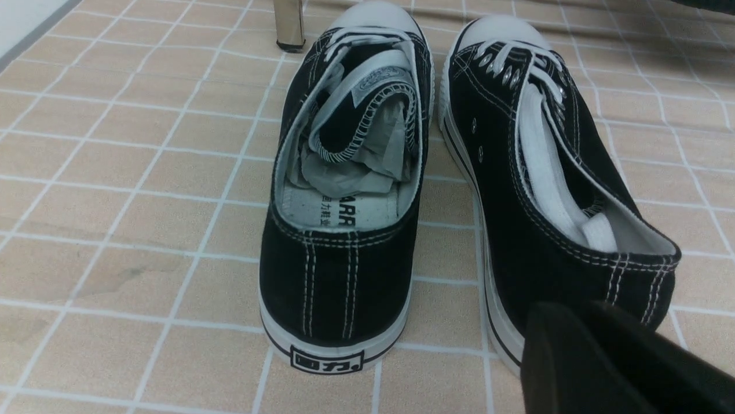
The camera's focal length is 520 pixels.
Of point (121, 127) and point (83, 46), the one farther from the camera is point (83, 46).
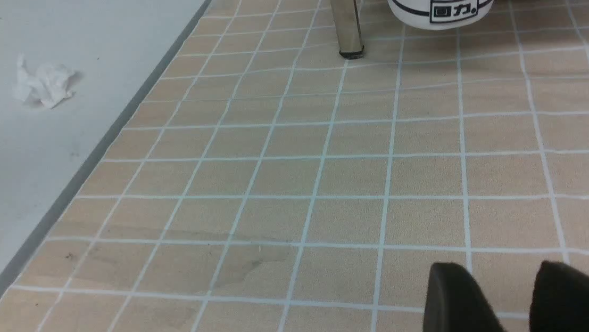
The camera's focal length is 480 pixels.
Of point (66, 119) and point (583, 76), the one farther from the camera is point (66, 119).
